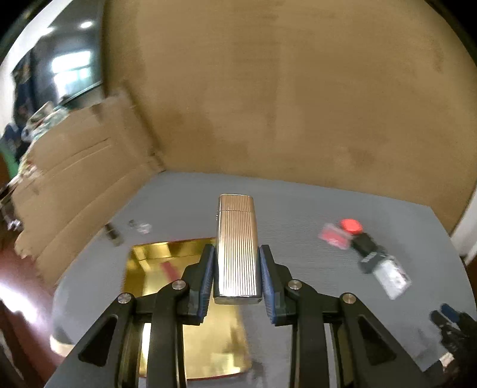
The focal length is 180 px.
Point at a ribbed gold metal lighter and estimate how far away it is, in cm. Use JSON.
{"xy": [236, 238], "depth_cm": 11.7}
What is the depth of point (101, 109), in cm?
47.2
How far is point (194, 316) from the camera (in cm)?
6.8
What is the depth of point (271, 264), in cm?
9.8
